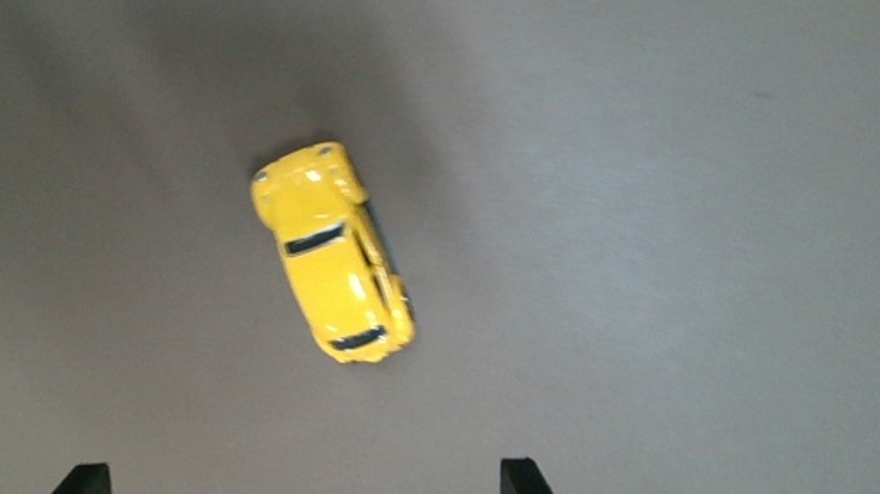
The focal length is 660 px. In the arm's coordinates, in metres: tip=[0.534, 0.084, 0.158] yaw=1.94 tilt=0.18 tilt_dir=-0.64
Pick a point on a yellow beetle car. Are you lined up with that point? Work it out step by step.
Yellow beetle car: at (311, 201)
Spot straight below the gripper: (367, 308)
Error right in the image ~ -0.024 m
Error up in the image ~ 0.044 m
Image right, in the arm's axes = (cos(yaw), sin(yaw)) = (cos(1.94), sin(1.94)) = (-0.361, 0.933)
Image up, in the arm's axes = (-sin(yaw), cos(yaw)) = (-0.933, -0.361)
Move = error right * image right + error up * image up = -0.024 * (-0.361, 0.933) + 0.044 * (-0.933, -0.361) = (-0.032, -0.038) m
New position = tip + move = (0.534, 0.084) + (-0.032, -0.038) = (0.502, 0.046) m
Distance to move = sqrt((-0.032)**2 + (-0.038)**2) = 0.050 m
Lined up (within 0.02 m)? 0.050 >= 0.02, so no
